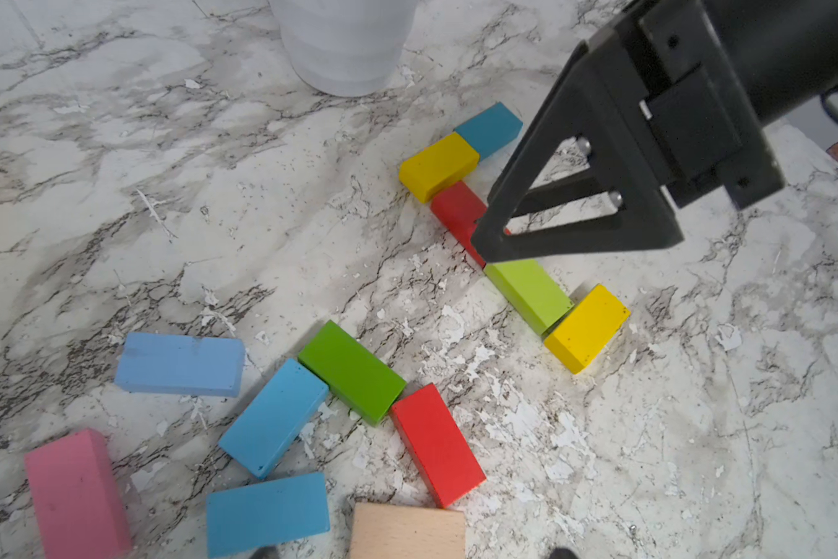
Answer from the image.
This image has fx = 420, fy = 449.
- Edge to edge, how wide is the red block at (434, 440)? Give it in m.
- about 0.031 m
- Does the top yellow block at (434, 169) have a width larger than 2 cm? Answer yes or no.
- yes
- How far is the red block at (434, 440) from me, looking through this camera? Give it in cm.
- about 23.6 cm
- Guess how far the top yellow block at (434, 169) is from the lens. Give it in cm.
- about 31.6 cm
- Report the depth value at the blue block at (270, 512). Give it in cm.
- about 20.9 cm
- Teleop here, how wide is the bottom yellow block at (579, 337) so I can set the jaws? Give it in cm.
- about 3.1 cm
